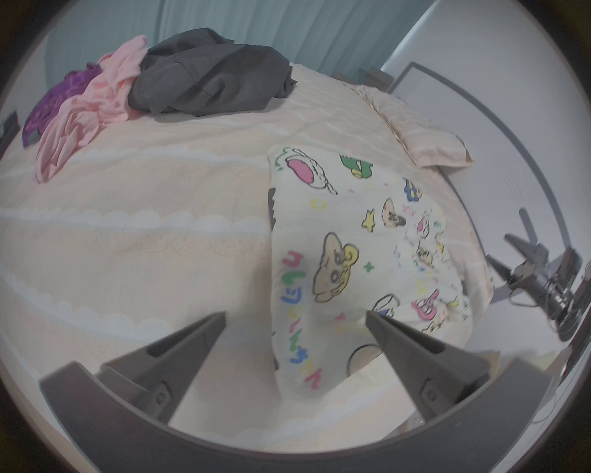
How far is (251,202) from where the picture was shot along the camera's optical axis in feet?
0.440

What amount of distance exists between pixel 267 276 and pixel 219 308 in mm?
40

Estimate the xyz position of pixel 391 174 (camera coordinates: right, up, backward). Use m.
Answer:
(0.137, 0.088, -0.197)

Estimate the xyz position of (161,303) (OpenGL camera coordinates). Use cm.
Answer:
(-8.3, -4.2, -7.7)

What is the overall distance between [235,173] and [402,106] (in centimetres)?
103.4

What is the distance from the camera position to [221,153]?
0.144 m

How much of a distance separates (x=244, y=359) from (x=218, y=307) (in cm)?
3.7

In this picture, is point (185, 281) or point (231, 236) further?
point (231, 236)

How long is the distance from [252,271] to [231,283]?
0.70 inches

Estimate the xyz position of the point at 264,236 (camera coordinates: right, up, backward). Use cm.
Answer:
(-2.4, 0.0, -12.5)

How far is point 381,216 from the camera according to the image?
154mm

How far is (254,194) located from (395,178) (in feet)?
0.649

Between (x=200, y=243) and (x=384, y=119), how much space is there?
813mm

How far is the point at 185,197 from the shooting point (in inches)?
4.41

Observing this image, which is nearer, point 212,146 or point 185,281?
point 185,281

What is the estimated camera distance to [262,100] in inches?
7.60

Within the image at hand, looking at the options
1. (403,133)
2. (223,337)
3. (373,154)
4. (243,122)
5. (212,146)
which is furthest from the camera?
(403,133)

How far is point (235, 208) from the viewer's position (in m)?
0.126

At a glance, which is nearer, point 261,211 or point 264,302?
point 264,302

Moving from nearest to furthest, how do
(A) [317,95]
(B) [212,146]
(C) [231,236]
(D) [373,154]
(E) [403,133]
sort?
(C) [231,236] < (B) [212,146] < (D) [373,154] < (A) [317,95] < (E) [403,133]

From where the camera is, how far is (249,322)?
9.4 centimetres

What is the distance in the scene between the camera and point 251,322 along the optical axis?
0.308 feet

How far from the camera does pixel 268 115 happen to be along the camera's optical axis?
8.27 inches
